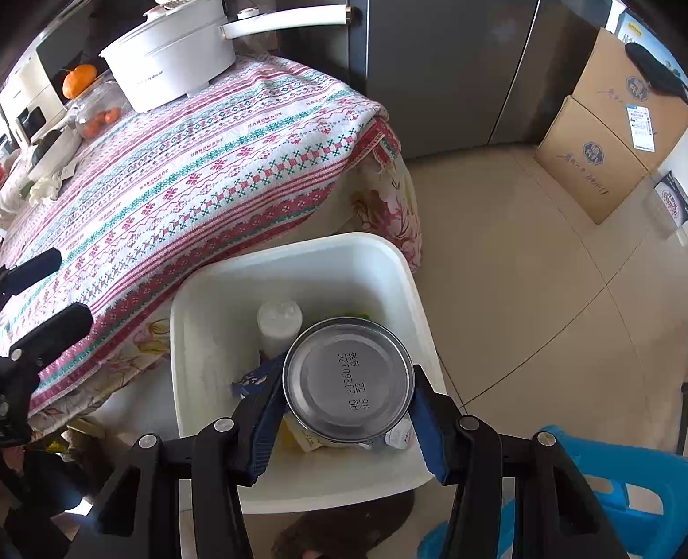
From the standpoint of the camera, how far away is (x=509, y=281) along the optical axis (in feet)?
1.678

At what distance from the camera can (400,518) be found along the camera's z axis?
319 mm

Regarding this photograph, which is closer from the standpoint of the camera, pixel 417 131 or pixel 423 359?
pixel 423 359

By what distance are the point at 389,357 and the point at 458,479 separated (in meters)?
0.055

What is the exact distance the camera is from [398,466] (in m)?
0.198

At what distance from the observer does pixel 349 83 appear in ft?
1.409

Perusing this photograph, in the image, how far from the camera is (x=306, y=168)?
0.722ft

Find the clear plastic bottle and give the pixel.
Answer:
[278, 325]

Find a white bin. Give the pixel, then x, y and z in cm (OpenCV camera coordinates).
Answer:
[297,258], at (-4.3, -2.0, 24.9)

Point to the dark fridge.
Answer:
(442, 62)

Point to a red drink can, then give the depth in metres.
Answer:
(348, 381), 0.097 metres

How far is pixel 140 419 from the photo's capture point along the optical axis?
1.313ft

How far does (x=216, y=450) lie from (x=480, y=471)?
2.85 inches

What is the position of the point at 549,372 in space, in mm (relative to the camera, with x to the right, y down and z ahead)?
(431, 184, 428)

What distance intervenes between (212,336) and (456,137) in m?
0.675

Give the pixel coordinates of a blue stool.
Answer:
[615, 480]

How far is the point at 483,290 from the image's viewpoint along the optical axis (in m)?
0.503

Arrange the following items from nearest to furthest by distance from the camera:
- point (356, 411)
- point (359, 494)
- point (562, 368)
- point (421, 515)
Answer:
point (356, 411), point (359, 494), point (421, 515), point (562, 368)

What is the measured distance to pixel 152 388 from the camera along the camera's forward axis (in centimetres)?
43.0

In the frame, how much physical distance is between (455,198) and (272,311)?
1.699 feet

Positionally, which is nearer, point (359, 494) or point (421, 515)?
point (359, 494)

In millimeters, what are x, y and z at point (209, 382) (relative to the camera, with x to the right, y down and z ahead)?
(-139, 103, 242)
